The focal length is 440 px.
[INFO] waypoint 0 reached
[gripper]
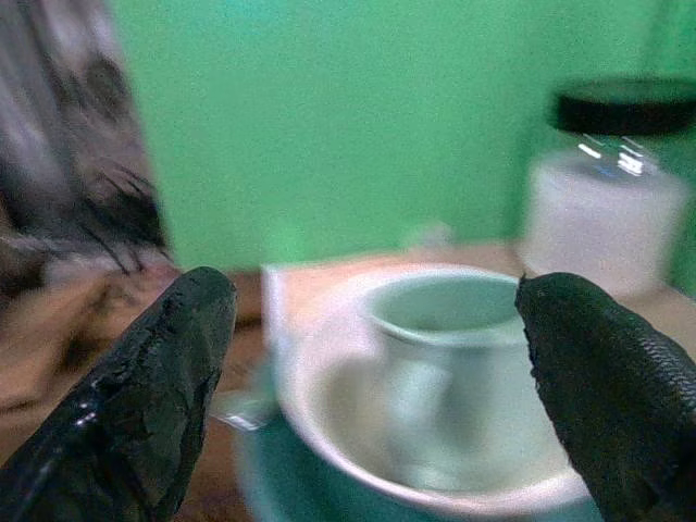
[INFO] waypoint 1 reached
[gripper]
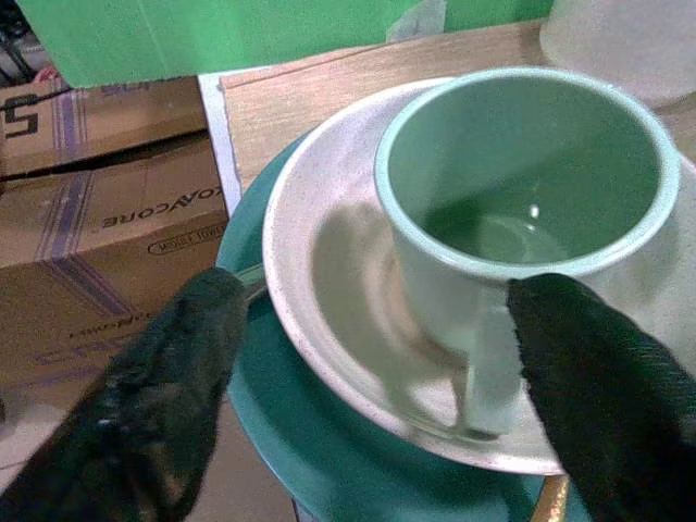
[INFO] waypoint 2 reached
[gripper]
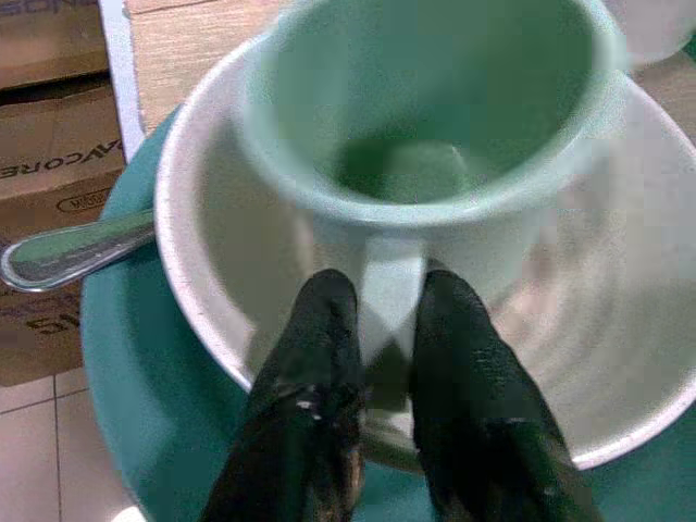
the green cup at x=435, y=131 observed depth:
14.3 cm
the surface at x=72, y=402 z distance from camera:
76.9 cm
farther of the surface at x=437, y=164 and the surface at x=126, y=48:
The surface at x=126, y=48
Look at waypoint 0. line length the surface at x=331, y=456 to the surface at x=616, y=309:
12.6 cm
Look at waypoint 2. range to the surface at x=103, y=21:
23.1 cm
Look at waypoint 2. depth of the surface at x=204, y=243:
11.4 cm
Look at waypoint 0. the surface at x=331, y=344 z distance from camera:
23.6 cm
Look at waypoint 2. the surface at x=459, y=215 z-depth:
7.8 cm
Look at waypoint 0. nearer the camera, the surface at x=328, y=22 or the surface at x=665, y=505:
The surface at x=665, y=505
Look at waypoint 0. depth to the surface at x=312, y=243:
40.6 cm
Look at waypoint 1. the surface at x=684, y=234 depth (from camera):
15.3 cm
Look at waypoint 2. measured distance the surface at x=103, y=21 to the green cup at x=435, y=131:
19.8 cm
